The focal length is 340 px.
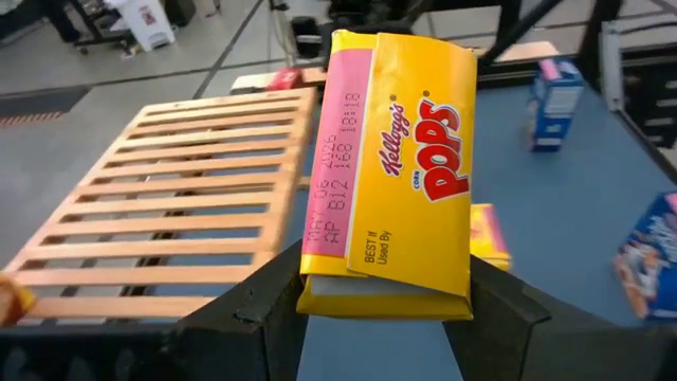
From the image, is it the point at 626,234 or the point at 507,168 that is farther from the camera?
the point at 507,168

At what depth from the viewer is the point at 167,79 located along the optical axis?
118.64 inches

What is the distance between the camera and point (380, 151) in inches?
2.97

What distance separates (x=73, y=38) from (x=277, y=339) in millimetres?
5279

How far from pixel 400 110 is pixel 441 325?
0.352 metres

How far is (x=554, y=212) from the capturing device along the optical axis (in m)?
0.453

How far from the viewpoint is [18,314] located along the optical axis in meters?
0.260

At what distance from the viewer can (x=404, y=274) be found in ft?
0.229

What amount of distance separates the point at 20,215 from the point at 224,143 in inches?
96.18

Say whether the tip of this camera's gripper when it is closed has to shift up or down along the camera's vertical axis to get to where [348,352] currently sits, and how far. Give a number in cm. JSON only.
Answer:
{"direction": "down", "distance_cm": 15.3}

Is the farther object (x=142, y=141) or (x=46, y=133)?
(x=46, y=133)

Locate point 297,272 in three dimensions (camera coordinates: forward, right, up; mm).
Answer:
(82, -10, -19)

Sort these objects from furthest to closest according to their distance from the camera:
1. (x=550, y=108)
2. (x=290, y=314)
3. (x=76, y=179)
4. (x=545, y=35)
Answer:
1. (x=545, y=35)
2. (x=76, y=179)
3. (x=550, y=108)
4. (x=290, y=314)

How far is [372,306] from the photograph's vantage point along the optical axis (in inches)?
2.91

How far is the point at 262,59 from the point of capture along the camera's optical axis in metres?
2.998

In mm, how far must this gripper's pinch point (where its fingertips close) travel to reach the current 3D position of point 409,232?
40

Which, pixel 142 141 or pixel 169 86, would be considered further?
pixel 169 86

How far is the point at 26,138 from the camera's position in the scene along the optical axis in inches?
104.94

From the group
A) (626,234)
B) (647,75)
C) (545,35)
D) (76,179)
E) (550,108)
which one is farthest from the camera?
(545,35)

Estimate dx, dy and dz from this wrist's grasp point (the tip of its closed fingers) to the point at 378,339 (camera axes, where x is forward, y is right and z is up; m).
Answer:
(0.265, 0.030, -0.140)

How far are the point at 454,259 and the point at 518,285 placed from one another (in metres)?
0.016

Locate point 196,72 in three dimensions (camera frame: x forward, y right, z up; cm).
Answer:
(302.8, -128.9, 107.8)

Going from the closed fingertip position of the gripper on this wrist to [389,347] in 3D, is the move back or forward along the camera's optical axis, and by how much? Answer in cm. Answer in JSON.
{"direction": "forward", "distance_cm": 25.7}

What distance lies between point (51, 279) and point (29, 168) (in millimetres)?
2858

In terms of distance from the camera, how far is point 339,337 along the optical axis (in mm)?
383

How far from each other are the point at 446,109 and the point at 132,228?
32.6 cm

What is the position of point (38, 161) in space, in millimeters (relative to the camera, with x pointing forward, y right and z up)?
(2414, -2156, 231)
